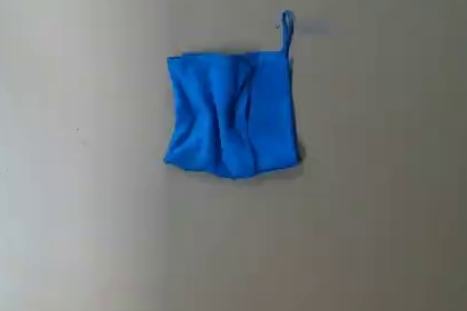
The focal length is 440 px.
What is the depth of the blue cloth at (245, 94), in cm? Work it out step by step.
True size ≈ 14.3 cm
Opposite edges: (173, 98), (291, 93)
Size in pixels = √((291 − 173)² + (98 − 93)²) = 118 px
Depth = focal length × true size / size in pixels = 440 × 14.3 / 118 = 53.3 cm
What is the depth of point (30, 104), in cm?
55.7
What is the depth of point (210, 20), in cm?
52.6
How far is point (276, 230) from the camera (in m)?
0.571
